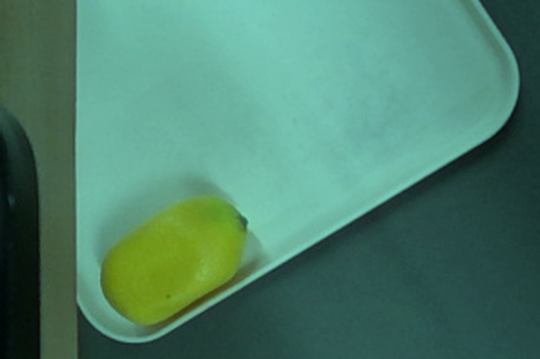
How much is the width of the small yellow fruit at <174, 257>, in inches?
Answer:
1.9 inches.
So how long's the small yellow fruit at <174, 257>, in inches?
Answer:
3.2 inches.
